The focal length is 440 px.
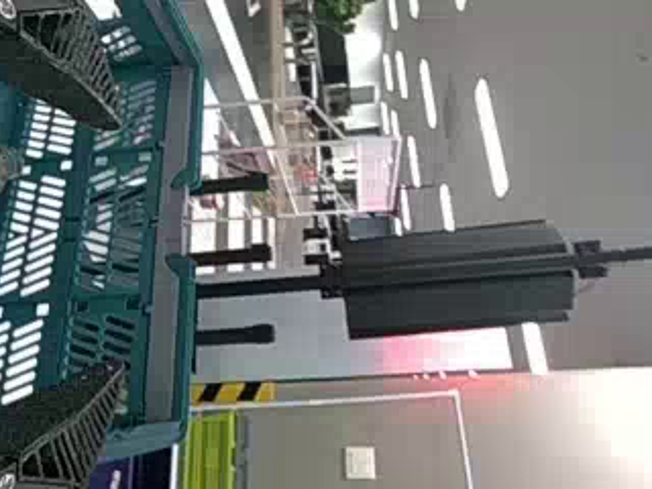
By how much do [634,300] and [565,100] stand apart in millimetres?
1556

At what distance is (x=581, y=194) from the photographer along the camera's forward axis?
3.09 metres

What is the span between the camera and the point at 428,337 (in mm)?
2115

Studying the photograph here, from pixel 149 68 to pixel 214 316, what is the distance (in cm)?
184.1

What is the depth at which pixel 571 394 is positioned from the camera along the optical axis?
1.91 meters

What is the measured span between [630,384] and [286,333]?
4.902ft

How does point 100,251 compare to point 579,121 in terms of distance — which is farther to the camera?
point 579,121

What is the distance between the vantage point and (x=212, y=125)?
365.7 centimetres

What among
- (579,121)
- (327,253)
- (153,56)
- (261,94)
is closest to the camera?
(153,56)

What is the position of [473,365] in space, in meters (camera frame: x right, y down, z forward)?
(0.675, 0.557, 2.072)

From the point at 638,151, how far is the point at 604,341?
1129 millimetres

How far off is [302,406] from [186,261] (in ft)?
5.55

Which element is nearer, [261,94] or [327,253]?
[261,94]

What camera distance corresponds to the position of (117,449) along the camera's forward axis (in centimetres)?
30.0

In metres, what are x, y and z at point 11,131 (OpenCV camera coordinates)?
(-0.394, -0.142, 0.526)

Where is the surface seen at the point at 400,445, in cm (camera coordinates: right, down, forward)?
(31.4, 85.5, 190.3)

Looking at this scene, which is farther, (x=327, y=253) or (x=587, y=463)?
(x=327, y=253)

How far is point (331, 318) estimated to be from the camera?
2.19 metres

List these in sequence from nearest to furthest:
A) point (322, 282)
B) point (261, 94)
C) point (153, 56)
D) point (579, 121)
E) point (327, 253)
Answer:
point (153, 56) < point (322, 282) < point (579, 121) < point (261, 94) < point (327, 253)

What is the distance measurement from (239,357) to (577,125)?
2769mm

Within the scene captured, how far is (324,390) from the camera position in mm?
2023

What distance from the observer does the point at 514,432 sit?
1.89m

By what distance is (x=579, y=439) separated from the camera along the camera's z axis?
185.7cm
